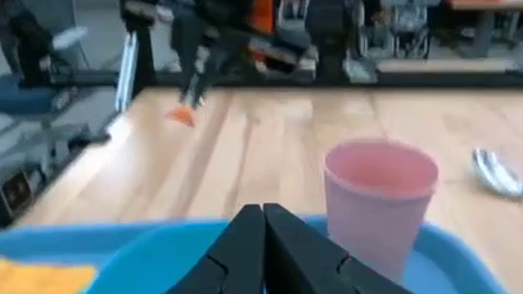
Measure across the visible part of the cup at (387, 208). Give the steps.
Real size ≈ 6.9 cm
Edge pixels: (326, 186), (422, 221)
Size in the image = √((422 - 326)² + (221 - 186)²) = 102 px
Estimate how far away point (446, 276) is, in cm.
34.2
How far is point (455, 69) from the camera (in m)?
0.789
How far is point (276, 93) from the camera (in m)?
0.771
